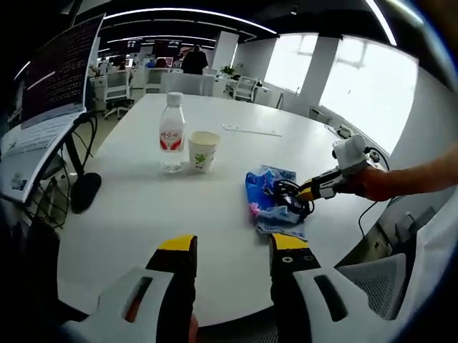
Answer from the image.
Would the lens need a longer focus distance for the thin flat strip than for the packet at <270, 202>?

yes

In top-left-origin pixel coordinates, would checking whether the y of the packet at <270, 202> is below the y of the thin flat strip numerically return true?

no

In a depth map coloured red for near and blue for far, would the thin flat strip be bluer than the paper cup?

yes

